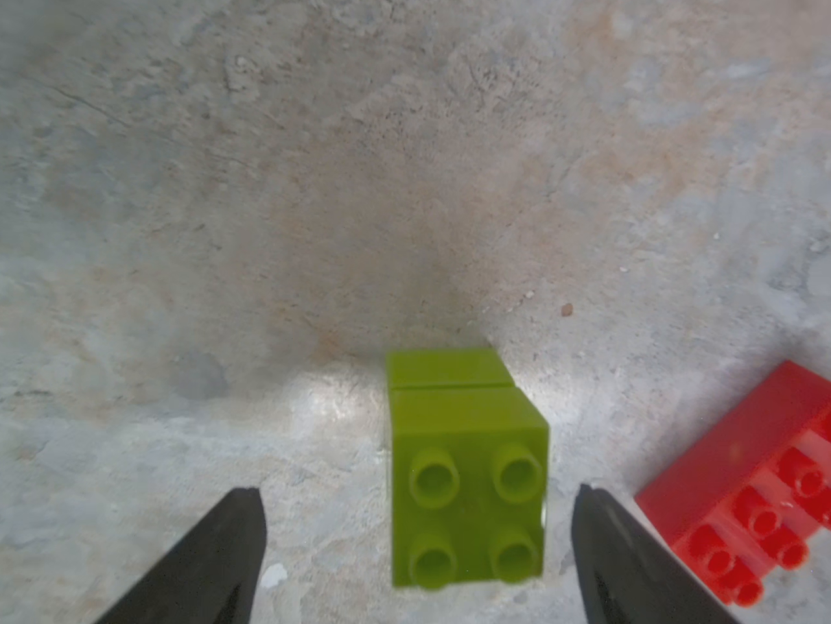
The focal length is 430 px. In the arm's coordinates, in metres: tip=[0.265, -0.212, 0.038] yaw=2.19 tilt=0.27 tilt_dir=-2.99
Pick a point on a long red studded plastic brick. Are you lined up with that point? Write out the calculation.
Long red studded plastic brick: pixel (771, 490)
Going straight down, the gripper lands at: (421, 505)
Offset right in the image ≈ 0.100 m
Offset up in the image ≈ -0.016 m (measured parallel to the ground, though from here the point appears above the landing spot)
Image right, in the arm's axes = (cos(yaw), sin(yaw)) = (cos(2.19), sin(2.19)) = (-0.580, 0.814)
Image up, in the arm's axes = (-sin(yaw), cos(yaw)) = (-0.814, -0.580)
Move = offset right × image right + offset up × image up = 0.100 × (-0.580, 0.814) + (-0.016) × (-0.814, -0.580) = (-0.045, 0.091) m
New position = tip + move = (0.265, -0.212) + (-0.045, 0.091) = (0.220, -0.121) m
Distance to move = √((-0.045)² + 0.091²) = 0.102 m
Lined up (within 0.02 m)? 0.102 ≥ 0.02, so no
